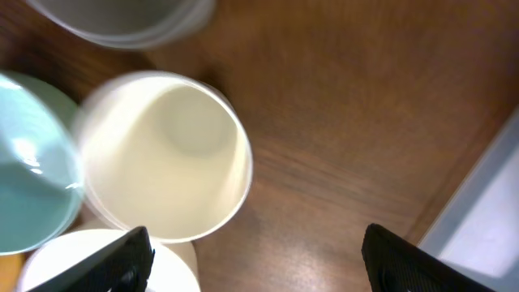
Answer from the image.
Can you tell me if the cup is right or left of the blue bowl located at [40, 169] in this shot?
1) left 2) right
Answer: 2)
Would moving the gripper ahead by 60 mm carry its fingertips past the blue bowl located at [40, 169]?
1) Yes 2) No
Answer: 2)
Moving the gripper 50 mm ahead, are its fingertips carried past the cup?
1) No 2) Yes
Answer: 1)
